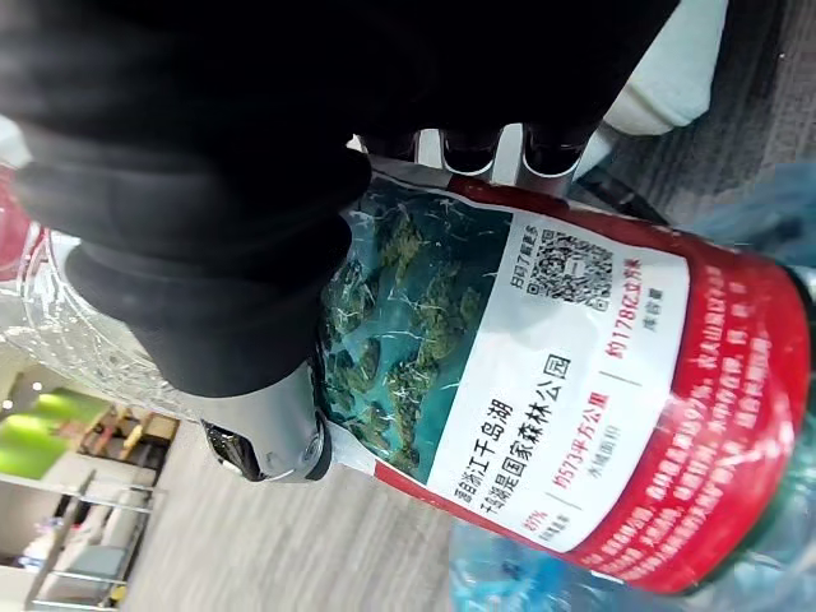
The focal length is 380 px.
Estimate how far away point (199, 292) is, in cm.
5.2
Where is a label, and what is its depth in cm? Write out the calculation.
Position in the image: (556, 411)
Opposite edges: (517, 532), (612, 241)
Size in pixels = √((612 − 517)² + (532 − 241)²) = 306 px
True size ≈ 6.4 cm
Distance = focal length × true size / size in pixels = 380 × 6.4 / 306 = 7.9 cm
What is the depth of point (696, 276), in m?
0.08
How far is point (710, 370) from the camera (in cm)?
7.2
